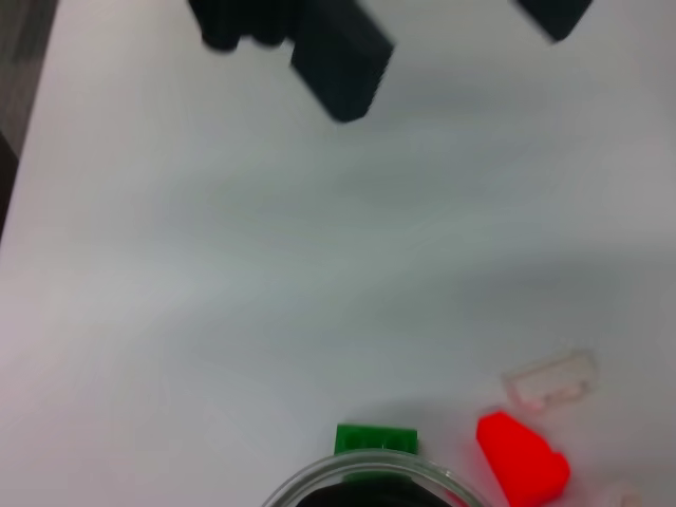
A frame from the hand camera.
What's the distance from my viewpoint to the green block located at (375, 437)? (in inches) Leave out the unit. 9.6
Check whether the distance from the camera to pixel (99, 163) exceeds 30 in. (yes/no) No
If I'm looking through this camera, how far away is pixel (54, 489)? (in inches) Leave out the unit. 10.0
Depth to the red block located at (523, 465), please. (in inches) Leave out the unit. 9.0
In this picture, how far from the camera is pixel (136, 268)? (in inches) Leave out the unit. 12.5
